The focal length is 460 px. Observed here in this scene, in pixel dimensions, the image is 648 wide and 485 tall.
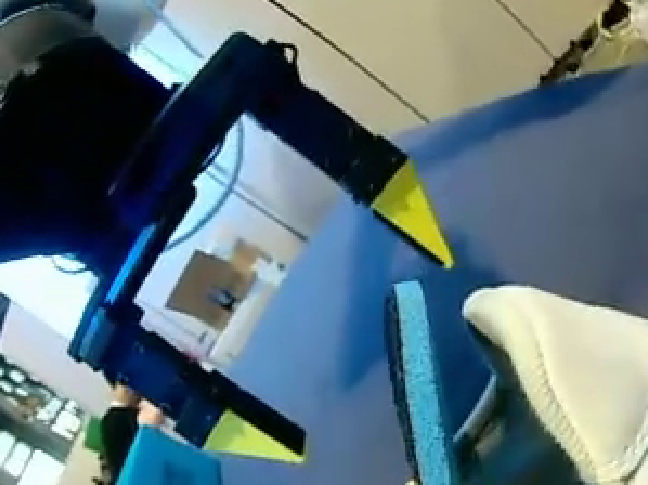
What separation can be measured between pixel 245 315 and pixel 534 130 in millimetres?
1506

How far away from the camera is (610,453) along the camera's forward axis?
0.064 metres

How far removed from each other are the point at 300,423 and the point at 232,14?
1.950 metres

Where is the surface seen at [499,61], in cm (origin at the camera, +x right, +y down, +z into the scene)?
(84.6, -98.4, 215.7)

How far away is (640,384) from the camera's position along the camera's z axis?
0.071 meters

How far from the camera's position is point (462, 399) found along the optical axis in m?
0.259

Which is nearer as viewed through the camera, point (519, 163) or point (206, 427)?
point (206, 427)

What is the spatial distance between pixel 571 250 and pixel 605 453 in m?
0.217

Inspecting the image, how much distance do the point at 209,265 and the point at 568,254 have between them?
1550 mm

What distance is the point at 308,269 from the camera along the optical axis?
2.721 feet

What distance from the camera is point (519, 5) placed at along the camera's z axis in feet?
6.876

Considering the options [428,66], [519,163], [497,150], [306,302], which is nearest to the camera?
[519,163]

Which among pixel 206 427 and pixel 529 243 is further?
pixel 529 243

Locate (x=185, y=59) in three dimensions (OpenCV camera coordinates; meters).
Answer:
(-0.663, -0.825, 1.898)

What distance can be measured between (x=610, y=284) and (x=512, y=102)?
1.127 feet

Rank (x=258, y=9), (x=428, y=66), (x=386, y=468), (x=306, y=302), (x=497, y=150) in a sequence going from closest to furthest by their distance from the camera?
(x=386, y=468)
(x=497, y=150)
(x=306, y=302)
(x=258, y=9)
(x=428, y=66)

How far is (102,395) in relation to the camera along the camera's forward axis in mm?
2201

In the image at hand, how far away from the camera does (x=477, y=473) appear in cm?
11.5

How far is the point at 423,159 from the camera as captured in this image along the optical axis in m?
0.633

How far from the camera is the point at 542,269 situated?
0.872ft

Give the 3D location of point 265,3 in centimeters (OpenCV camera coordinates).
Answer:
(-33.6, -110.3, 191.9)

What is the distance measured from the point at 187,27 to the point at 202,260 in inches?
42.72
